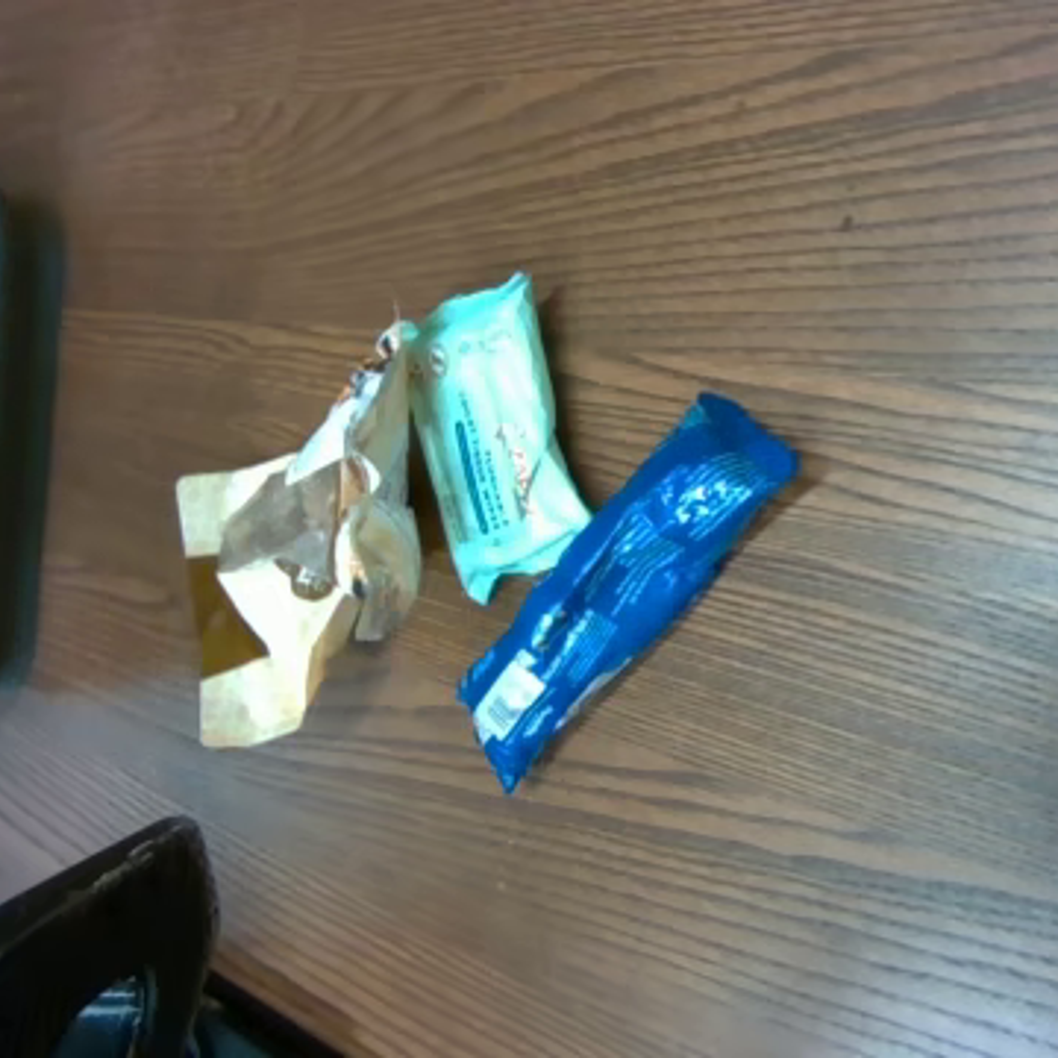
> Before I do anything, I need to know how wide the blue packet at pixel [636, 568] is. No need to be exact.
2 inches
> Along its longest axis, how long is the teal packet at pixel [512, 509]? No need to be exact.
5 inches
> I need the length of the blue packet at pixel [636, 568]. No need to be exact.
7 inches
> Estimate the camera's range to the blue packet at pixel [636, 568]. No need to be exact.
14 inches
